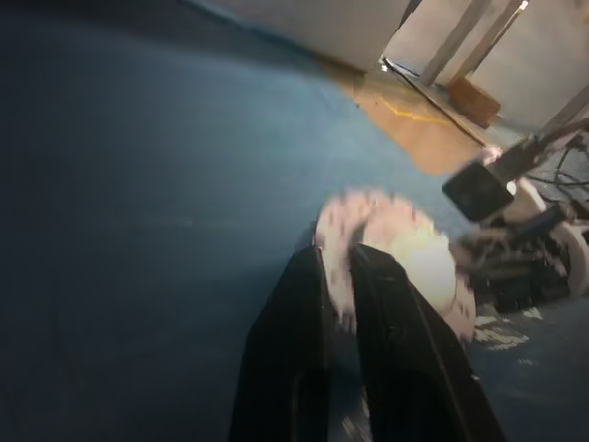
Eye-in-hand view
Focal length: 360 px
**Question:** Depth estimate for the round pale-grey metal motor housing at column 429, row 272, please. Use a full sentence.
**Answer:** From the lens, the round pale-grey metal motor housing at column 429, row 272 is about 16.1 centimeters away.

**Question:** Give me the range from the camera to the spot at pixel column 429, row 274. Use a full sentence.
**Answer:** The depth of the spot at pixel column 429, row 274 is 16.0 centimeters.

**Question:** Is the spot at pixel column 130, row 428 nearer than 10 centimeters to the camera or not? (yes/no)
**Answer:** No

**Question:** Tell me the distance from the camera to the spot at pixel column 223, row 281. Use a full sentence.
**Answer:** In this image, the depth of the spot at pixel column 223, row 281 is roughly 20.5 centimeters.

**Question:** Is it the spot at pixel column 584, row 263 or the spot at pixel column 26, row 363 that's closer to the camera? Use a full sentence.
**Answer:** Depth-wise, of the spot at pixel column 584, row 263 and the spot at pixel column 26, row 363, the nearer is the spot at pixel column 26, row 363.

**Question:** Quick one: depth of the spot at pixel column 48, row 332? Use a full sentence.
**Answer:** Looking through the camera, the spot at pixel column 48, row 332 is about 14.5 centimeters away.

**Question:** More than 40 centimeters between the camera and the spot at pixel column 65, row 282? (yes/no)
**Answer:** No

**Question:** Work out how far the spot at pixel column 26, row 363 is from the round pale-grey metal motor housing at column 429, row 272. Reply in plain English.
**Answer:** Straight-line distance, the spot at pixel column 26, row 363 to the round pale-grey metal motor housing at column 429, row 272: 16.6 centimeters.

